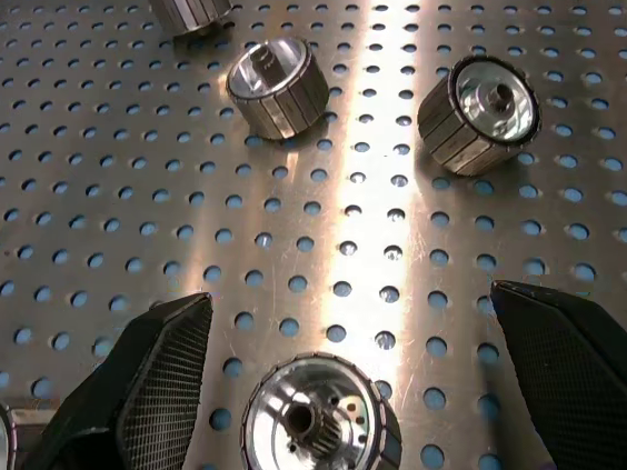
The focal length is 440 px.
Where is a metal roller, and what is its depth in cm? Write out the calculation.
Location: (478, 117)
Edges: (436, 160), (521, 75)
Apparent span = √((521 − 436)² + (160 − 75)²) = 120 px
True span ≈ 4.2 cm
Distance = focal length × true span / apparent span = 440 × 4.2 / 120 = 15.4 cm
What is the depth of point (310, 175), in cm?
16.9
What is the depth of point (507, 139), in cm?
14.2
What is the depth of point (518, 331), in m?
0.094
